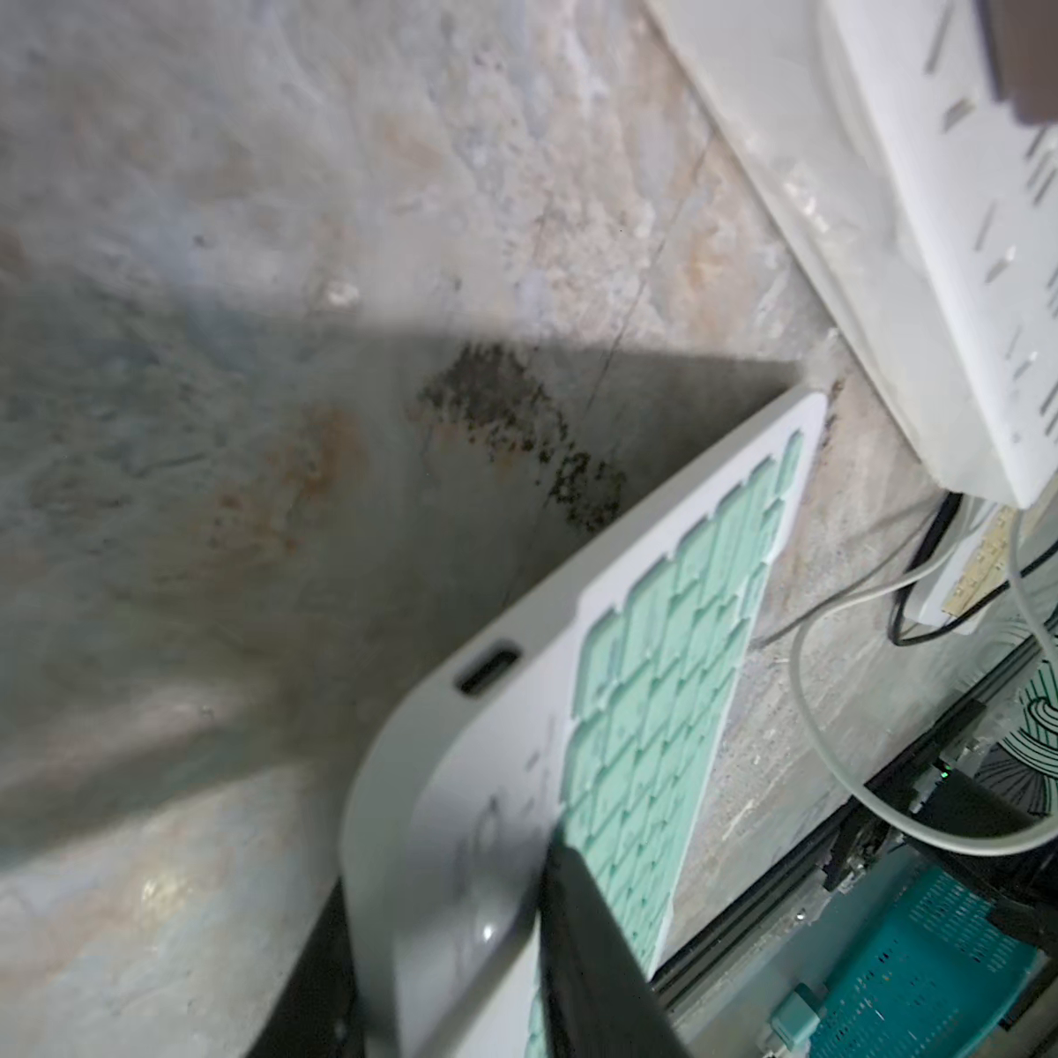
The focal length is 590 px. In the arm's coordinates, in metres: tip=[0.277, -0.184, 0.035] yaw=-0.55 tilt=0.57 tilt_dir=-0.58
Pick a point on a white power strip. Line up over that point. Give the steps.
White power strip: at (924, 200)
Where the gripper would land: (459, 874)
Offset right in the picture ~ 0.093 m
Offset up in the picture ~ 0.089 m
Picture right, in the arm's axes = (cos(yaw), sin(yaw)) = (cos(-0.55), sin(-0.55)) = (0.853, -0.523)
Picture up, in the arm's axes = (-sin(yaw), cos(yaw)) = (0.523, 0.853)
Move = offset right * picture right + offset up * picture up = 0.093 * (0.853, -0.523) + 0.089 * (0.523, 0.853) = (0.126, 0.027) m
Goal = tip + move = (0.277, -0.184) + (0.126, 0.027) = (0.403, -0.157) m
Distance to move = sqrt(0.126**2 + 0.027**2) = 0.129 m
Lined up before the move (within 0.02 m)? 0.129 >= 0.02, so no
